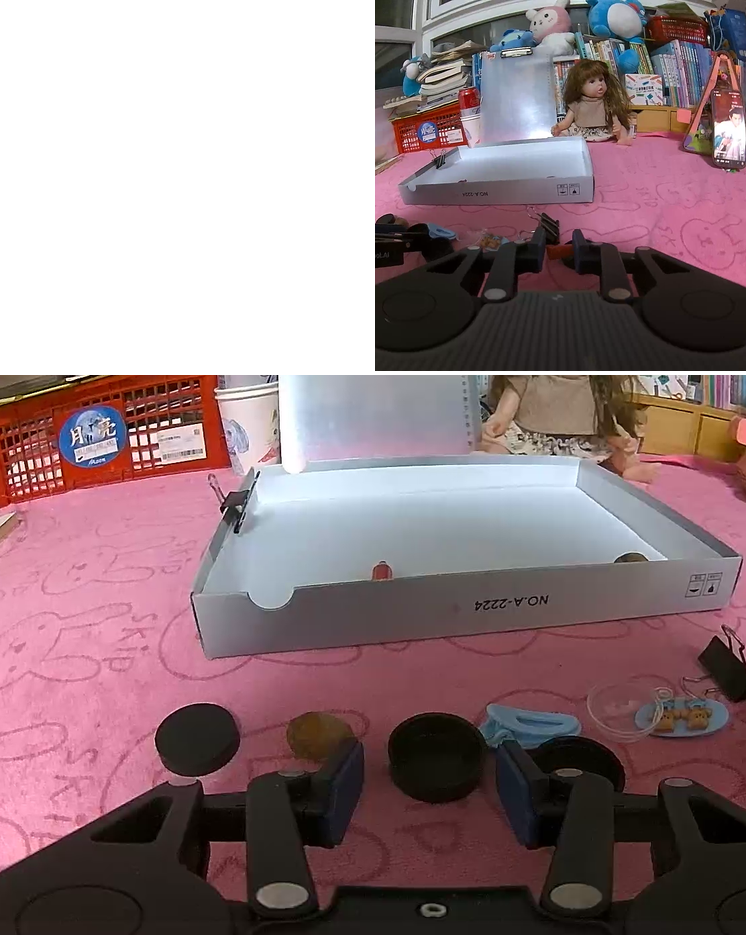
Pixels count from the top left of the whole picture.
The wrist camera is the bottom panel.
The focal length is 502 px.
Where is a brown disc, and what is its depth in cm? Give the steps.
Pixel: (319, 735)
Edges: (292, 752), (338, 716)
Apparent size = sqrt((338 - 292)^2 + (752 - 716)^2) = 58 px
True size: about 2.1 cm
Distance from the camera = focal length * true size / apparent size = 502 * 2.1 / 58 = 18.2 cm
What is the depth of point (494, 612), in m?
0.238
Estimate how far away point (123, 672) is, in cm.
21.1
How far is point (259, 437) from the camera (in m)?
0.483
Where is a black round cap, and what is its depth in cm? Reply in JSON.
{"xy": [436, 759], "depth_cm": 17.1}
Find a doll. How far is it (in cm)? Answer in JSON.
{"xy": [560, 382], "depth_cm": 50.1}
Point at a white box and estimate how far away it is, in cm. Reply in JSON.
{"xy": [436, 610], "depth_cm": 23.1}
